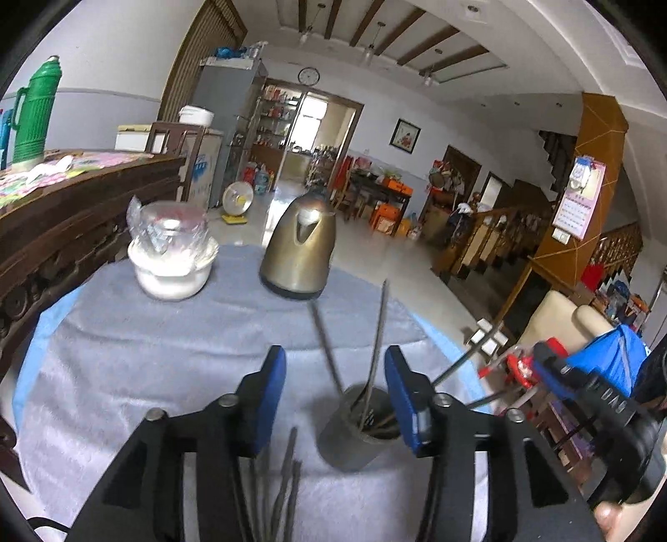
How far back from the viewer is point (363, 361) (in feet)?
1.504

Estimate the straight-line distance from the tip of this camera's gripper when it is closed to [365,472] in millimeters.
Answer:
247

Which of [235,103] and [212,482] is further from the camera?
[235,103]

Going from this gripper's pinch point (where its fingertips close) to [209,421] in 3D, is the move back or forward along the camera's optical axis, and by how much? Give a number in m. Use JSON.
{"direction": "back", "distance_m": 0.064}

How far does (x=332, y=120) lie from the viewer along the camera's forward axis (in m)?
4.021

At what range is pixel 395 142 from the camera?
13.324 feet

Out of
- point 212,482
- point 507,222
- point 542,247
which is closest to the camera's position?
point 212,482

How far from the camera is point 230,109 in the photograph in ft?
6.764

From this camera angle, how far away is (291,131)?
3828mm

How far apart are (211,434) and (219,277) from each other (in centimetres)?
52.2

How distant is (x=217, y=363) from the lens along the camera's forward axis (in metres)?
0.343

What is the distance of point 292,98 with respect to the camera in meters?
3.560

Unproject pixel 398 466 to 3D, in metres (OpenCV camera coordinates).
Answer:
(0.090, 0.248, 0.280)

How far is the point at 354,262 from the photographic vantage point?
2.609m

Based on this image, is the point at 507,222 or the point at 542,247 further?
the point at 507,222

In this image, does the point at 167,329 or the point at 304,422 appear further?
the point at 167,329

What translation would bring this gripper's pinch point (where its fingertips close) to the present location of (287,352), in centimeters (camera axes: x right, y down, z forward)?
(-7.6, 7.6, 28.5)

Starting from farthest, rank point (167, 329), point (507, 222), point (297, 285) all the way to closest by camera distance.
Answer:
1. point (507, 222)
2. point (297, 285)
3. point (167, 329)

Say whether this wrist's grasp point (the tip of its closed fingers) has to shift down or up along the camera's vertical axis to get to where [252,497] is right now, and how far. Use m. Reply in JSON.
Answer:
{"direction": "down", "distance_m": 0.192}

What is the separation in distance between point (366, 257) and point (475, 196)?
163.3 centimetres

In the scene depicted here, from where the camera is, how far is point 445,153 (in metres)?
4.208

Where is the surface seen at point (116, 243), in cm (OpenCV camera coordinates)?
(-55.0, -10.8, 47.4)

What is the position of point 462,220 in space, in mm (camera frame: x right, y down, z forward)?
(1615, -810, 2814)

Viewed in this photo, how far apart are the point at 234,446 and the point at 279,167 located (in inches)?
183.67

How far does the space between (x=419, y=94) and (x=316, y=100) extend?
1.917 meters

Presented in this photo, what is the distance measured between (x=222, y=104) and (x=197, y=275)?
2.652 metres

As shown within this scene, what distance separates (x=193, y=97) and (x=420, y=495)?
3286mm
